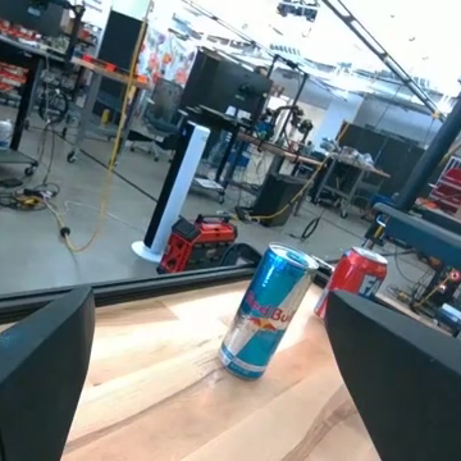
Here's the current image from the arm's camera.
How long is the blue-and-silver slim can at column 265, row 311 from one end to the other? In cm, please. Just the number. 13.8
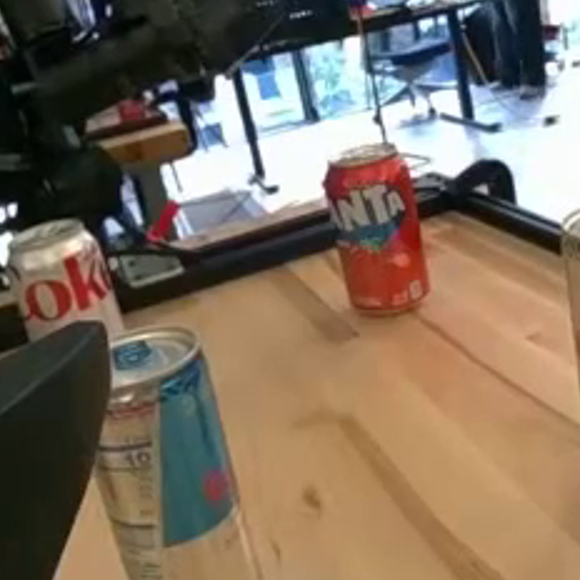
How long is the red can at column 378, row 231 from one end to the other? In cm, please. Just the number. 13.1
